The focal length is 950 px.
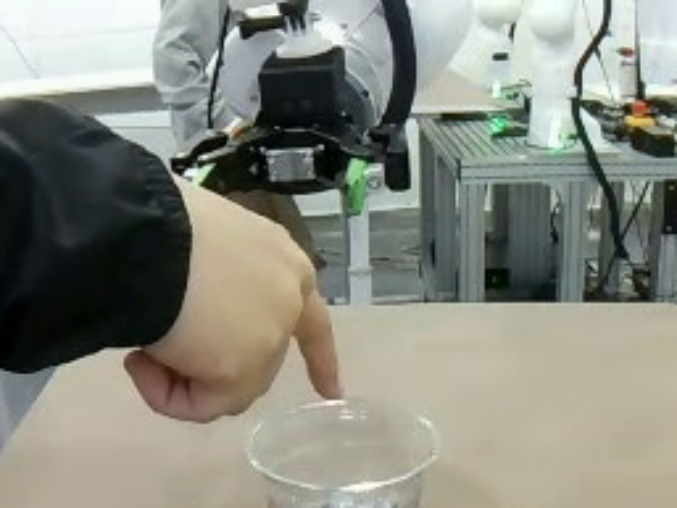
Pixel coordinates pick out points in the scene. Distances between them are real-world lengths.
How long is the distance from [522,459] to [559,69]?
196.0 centimetres

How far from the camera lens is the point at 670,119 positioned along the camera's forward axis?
259.0 cm

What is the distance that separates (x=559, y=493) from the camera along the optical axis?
587 mm

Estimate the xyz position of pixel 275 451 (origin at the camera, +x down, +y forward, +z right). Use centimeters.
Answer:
(9.4, 44.6, -3.0)

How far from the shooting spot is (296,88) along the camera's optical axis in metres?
0.619

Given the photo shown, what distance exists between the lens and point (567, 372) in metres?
0.771

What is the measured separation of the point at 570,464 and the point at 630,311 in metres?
0.331

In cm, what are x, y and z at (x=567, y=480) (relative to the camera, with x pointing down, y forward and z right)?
(14.7, 60.6, 15.4)

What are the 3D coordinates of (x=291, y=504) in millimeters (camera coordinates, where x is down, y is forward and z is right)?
(110, 409, -21)

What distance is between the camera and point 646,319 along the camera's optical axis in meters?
0.895

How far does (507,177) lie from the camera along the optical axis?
7.877 feet

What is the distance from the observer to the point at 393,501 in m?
0.412

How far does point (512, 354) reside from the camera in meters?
0.812

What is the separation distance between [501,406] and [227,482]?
0.226m

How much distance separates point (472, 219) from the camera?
2.581m

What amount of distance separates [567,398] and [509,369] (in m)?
0.071
